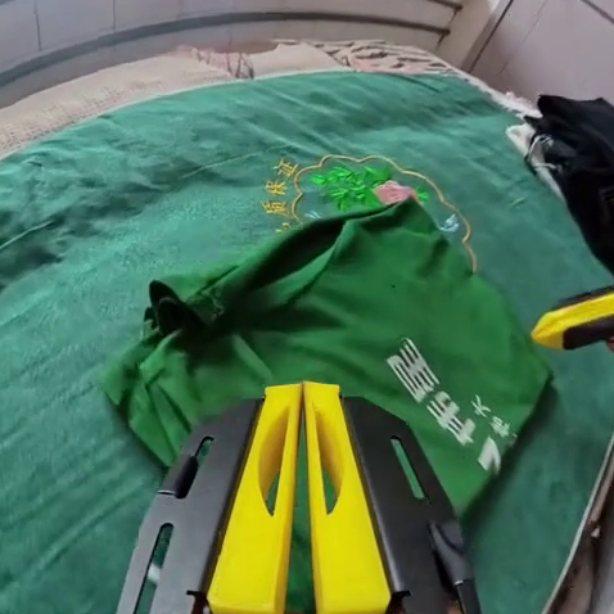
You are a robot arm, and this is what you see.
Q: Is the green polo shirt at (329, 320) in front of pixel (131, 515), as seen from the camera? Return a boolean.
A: false
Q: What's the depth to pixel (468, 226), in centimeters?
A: 56.9 cm
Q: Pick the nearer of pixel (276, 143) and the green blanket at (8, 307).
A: the green blanket at (8, 307)
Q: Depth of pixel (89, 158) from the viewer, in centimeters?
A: 43.1 cm
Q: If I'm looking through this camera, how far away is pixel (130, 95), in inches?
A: 22.9 in
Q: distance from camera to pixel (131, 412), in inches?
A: 10.4 in
